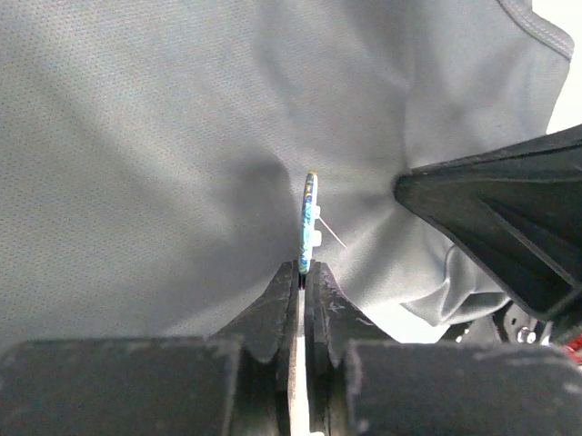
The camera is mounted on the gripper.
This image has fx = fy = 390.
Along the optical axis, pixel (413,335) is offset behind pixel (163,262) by 0.100 metres.
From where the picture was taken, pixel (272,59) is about 0.164 metres away.
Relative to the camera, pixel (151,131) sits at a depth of 0.142 metres.
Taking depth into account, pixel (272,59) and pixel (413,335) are 0.180 metres apart.
